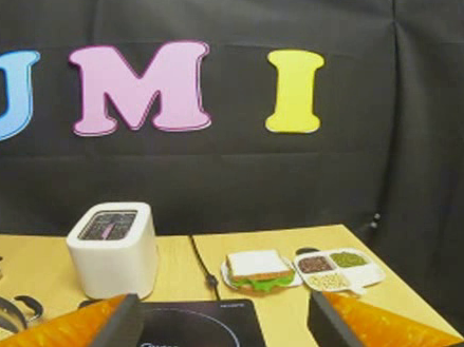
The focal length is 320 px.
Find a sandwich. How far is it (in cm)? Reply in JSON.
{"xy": [260, 272], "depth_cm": 52.6}
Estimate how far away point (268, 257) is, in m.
0.57
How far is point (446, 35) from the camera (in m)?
0.61
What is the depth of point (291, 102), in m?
0.80
